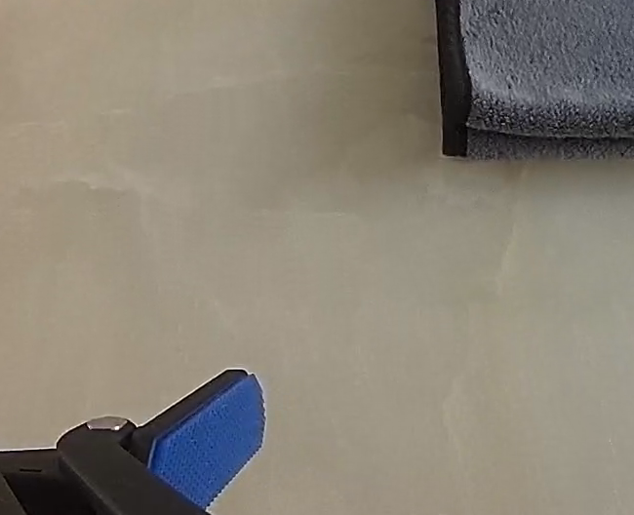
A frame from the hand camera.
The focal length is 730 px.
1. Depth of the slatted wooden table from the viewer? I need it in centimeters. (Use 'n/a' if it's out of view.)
n/a
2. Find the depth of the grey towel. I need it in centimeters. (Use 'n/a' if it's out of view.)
around 28.5 cm
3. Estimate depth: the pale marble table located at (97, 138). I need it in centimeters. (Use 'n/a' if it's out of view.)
around 31.6 cm
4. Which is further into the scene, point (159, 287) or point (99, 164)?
point (99, 164)
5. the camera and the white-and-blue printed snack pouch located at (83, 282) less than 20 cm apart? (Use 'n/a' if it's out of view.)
n/a
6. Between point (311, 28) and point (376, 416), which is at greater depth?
point (311, 28)
